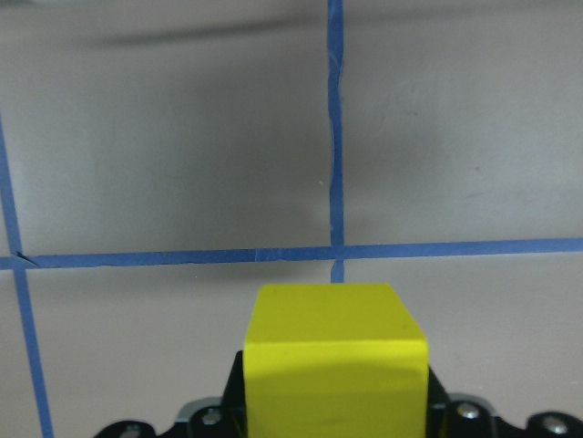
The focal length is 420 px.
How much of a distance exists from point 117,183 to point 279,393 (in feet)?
0.758

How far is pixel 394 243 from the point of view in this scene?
0.305 m

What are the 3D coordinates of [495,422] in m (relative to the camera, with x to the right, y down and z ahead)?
(0.050, 0.050, 0.105)

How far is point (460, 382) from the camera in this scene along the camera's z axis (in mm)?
323

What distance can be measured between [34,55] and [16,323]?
202mm

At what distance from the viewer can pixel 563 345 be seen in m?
0.314

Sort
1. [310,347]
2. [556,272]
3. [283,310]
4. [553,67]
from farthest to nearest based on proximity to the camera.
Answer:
[556,272] → [553,67] → [283,310] → [310,347]

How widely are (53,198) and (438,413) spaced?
0.975 feet

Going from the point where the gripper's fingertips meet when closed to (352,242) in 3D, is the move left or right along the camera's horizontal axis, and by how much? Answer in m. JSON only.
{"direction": "right", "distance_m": 0.030}

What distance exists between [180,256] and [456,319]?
0.690 ft

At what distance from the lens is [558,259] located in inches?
11.91

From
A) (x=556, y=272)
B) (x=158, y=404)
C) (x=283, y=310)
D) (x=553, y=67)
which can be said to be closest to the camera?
(x=283, y=310)

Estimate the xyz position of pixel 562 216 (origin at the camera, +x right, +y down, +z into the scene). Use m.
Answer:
(0.189, -0.003, 0.297)

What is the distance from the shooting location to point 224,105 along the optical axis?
29.3 cm

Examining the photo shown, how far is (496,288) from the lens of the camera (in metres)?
0.308

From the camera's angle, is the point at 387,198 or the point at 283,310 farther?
the point at 387,198

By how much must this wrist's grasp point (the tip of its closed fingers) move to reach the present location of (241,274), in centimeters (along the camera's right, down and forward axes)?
(-5.1, -1.8, 15.4)

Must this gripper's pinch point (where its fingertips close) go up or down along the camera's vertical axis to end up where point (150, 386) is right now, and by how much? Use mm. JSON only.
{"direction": "down", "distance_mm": 74}

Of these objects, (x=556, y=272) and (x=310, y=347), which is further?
(x=556, y=272)

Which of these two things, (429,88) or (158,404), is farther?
(158,404)

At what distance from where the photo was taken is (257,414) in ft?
0.418

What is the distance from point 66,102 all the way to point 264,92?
0.459ft

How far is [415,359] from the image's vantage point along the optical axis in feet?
0.415

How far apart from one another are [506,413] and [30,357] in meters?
0.377

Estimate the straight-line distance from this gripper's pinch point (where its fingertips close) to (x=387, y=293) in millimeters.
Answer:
38

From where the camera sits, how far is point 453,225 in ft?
0.988

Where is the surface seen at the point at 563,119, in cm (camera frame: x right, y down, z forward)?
(18.3, -6.8, 28.6)
